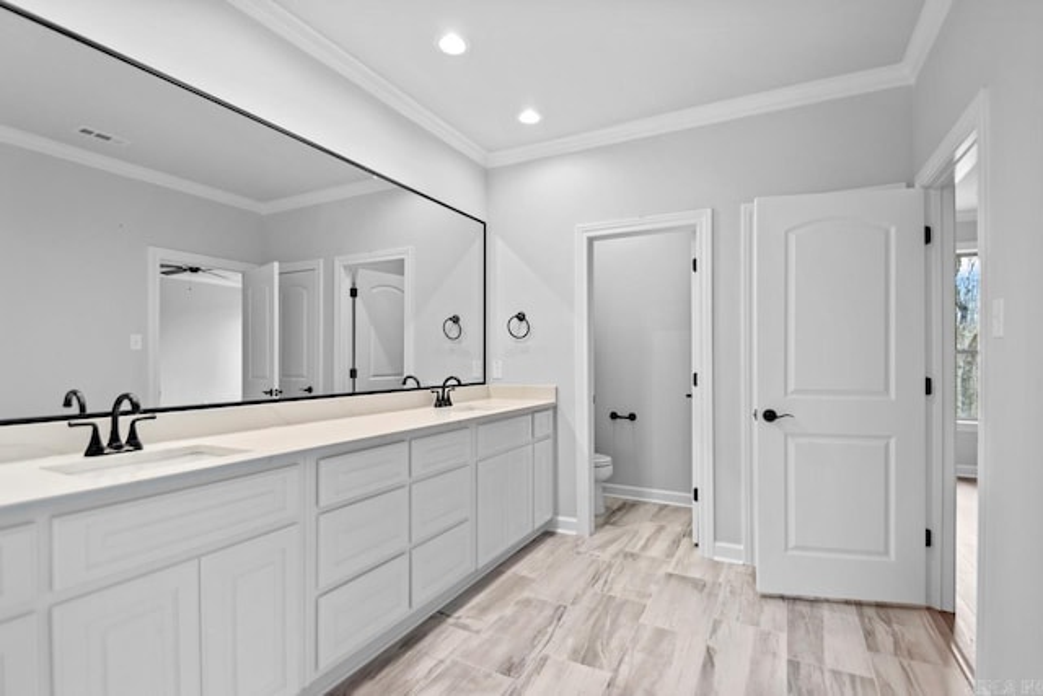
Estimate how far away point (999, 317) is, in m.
1.593
